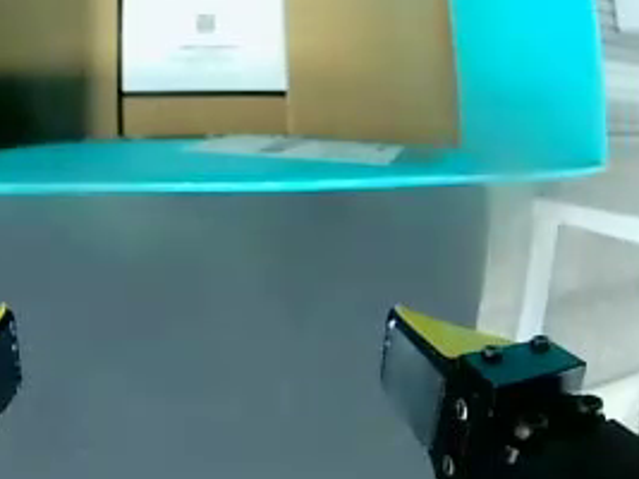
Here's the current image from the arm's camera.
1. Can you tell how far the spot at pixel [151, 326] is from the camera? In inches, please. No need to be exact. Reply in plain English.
The spot at pixel [151, 326] has a depth from the camera of 14 in.
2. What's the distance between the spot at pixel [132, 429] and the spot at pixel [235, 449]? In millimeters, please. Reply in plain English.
The 3D distance between the spot at pixel [132, 429] and the spot at pixel [235, 449] comes to 84 mm.
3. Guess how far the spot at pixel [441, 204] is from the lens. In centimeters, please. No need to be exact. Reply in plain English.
From the viewpoint of this photo, the spot at pixel [441, 204] is 39 cm away.
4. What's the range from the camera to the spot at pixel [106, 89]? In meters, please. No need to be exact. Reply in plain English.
Seen from the camera, the spot at pixel [106, 89] lies at a depth of 0.31 m.
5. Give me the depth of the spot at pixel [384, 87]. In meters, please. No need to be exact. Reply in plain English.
From where the picture was taken, the spot at pixel [384, 87] is about 0.36 m away.
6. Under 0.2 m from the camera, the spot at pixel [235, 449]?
No.
